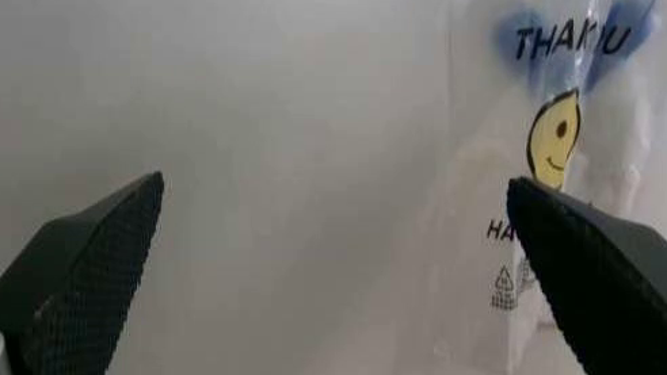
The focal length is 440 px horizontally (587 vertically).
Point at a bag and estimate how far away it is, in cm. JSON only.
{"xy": [572, 35], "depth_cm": 47.8}
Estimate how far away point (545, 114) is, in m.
0.499
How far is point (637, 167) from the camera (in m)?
0.517
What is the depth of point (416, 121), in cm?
49.9
